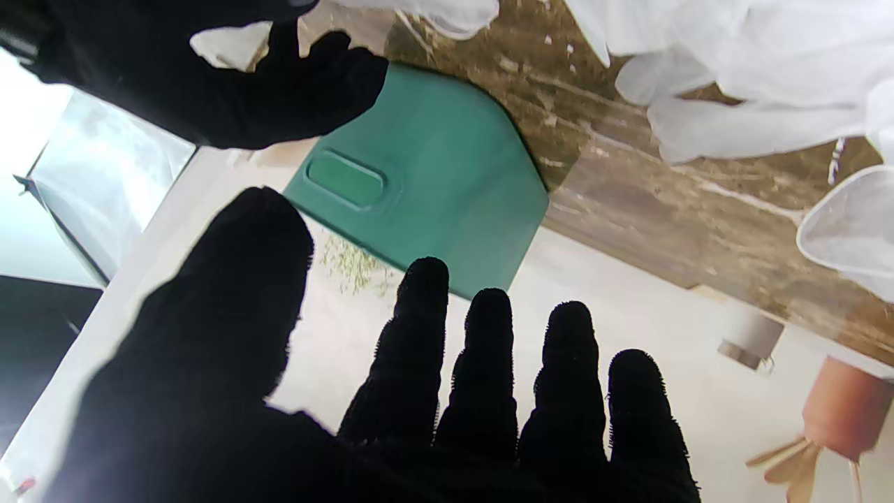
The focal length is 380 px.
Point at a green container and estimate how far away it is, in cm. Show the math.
Position in the image: (417, 180)
Endpoints: (384, 260), (482, 92)
Apparent size = sqrt((482 - 384)^2 + (260 - 92)^2) = 194 px
True size ≈ 14.3 cm
Distance = focal length * true size / apparent size = 380 * 14.3 / 194 = 28.0 cm
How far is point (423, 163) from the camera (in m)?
0.268
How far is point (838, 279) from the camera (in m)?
0.269
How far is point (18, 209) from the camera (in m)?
2.049
